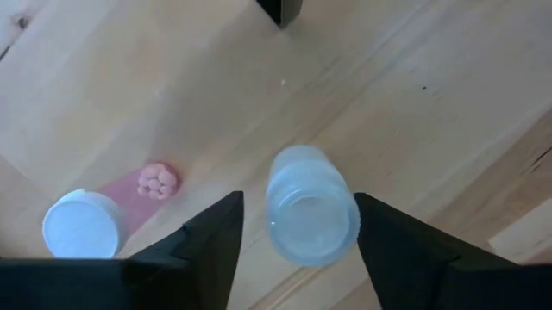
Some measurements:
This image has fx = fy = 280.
Relative to the gripper, how far over to the left or right is the pink bottle?
Answer: left 0.071 m
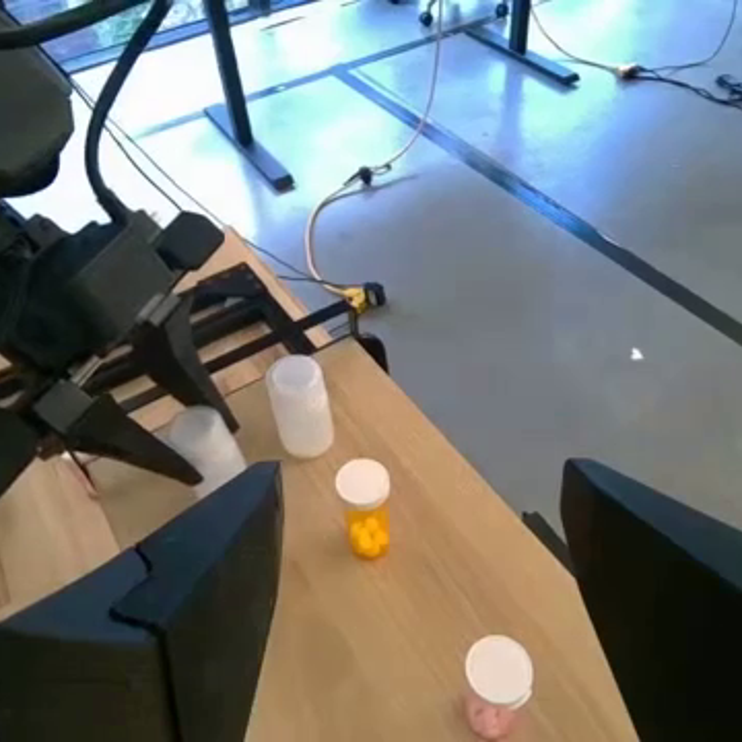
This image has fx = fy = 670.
Relative to the gripper, how far over to the left or right is the cap near (501, 672)?
Answer: right 0.040 m
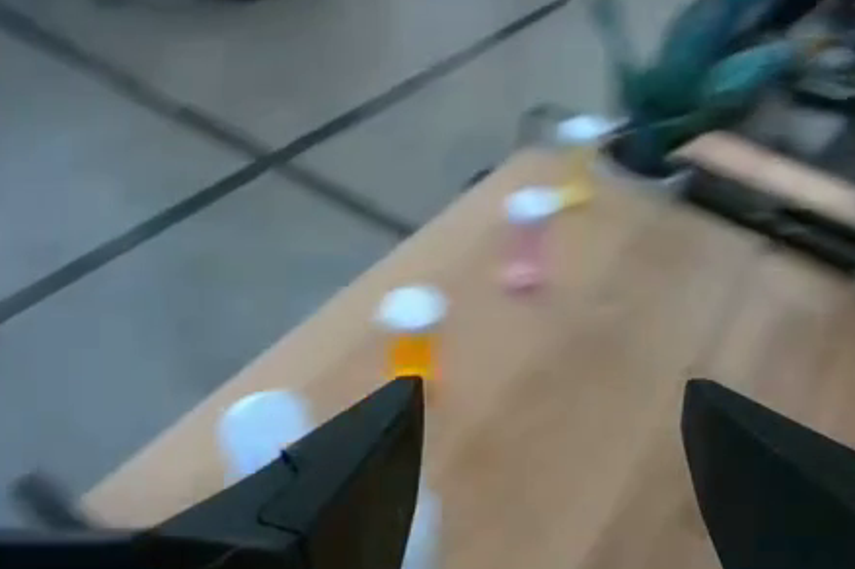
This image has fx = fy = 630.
Relative to the gripper, how far over to the left or right is the white cap near (415, 304)?
Answer: left 0.053 m
